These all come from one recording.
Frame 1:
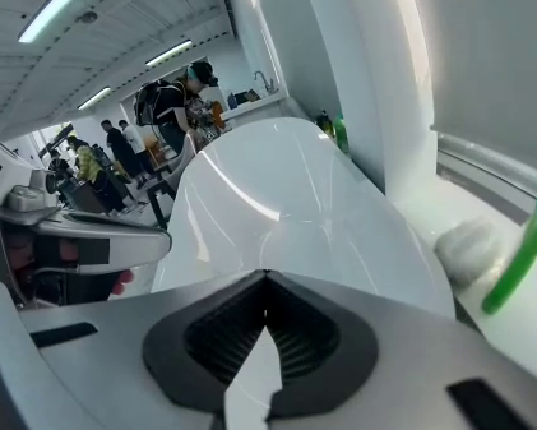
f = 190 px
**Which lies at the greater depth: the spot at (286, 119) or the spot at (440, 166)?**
The spot at (286, 119)

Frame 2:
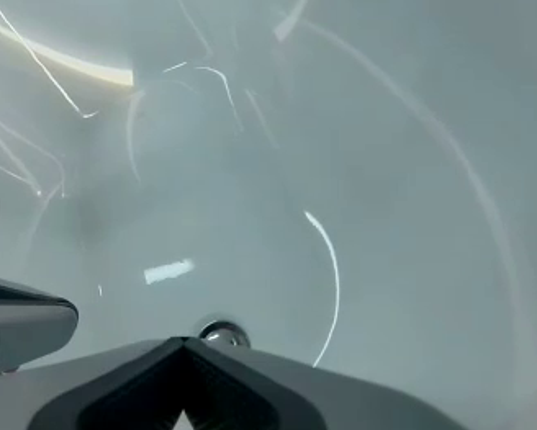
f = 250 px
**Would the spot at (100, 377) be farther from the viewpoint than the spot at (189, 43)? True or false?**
False

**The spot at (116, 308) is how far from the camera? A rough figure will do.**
1 foot

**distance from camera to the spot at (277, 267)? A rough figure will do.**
1 foot

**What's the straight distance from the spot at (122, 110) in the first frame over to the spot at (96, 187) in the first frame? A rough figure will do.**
8 feet

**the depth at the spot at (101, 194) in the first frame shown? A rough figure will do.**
8 feet

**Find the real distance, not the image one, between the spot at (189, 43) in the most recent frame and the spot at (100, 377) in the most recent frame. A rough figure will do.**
2 feet

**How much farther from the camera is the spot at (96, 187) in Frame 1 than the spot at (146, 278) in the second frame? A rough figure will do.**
6 feet

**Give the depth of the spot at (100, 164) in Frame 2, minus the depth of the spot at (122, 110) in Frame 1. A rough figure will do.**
-10 feet

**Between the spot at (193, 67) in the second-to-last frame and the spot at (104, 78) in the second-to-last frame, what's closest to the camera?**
The spot at (193, 67) in the second-to-last frame

